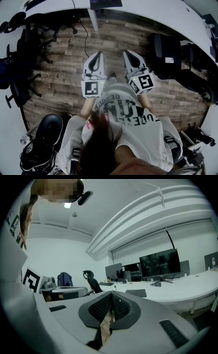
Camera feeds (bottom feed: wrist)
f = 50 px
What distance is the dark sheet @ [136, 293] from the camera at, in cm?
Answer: 53.1 cm
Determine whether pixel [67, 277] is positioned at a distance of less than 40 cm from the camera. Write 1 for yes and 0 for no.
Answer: 0
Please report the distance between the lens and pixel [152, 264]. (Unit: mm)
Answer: 662 mm
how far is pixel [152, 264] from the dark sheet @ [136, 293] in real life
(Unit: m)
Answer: 0.488 m
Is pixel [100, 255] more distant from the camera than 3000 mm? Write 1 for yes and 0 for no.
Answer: 0
